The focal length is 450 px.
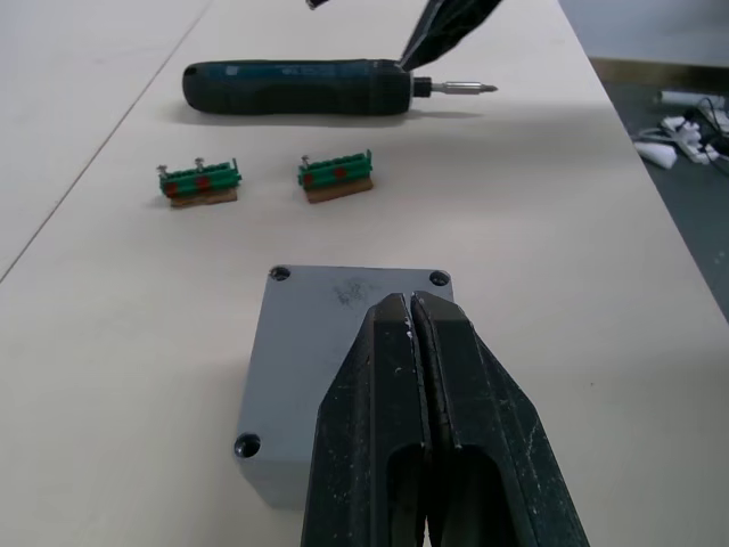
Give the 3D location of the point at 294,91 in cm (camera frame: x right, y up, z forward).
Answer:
(-5.2, 13.3, 33.1)

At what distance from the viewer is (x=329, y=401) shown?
0.07 m

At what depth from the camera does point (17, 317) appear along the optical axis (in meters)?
0.23

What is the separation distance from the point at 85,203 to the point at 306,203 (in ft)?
0.47

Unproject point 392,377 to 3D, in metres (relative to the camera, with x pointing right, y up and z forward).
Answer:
(0.004, -0.015, 0.065)

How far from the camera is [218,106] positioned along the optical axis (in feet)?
1.11

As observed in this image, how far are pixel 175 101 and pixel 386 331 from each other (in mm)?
363

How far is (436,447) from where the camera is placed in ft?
0.20

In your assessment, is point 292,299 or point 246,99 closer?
point 292,299

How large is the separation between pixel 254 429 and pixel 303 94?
26.7cm

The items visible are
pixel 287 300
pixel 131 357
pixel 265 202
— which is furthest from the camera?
pixel 265 202

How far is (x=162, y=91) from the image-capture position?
376 mm

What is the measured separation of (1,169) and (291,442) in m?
0.32

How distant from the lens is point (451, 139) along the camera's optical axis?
33.9 centimetres

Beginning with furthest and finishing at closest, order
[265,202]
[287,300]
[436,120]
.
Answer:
[436,120], [265,202], [287,300]

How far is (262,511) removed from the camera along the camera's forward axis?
171 millimetres

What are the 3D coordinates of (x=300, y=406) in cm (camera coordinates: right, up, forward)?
(-2.0, -4.2, 14.0)

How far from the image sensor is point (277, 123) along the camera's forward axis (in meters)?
0.34

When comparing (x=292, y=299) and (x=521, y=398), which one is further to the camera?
(x=292, y=299)

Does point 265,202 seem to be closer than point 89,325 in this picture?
No

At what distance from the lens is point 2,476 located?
17.8 centimetres

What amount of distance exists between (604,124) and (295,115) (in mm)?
254

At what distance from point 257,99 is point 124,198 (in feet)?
0.40
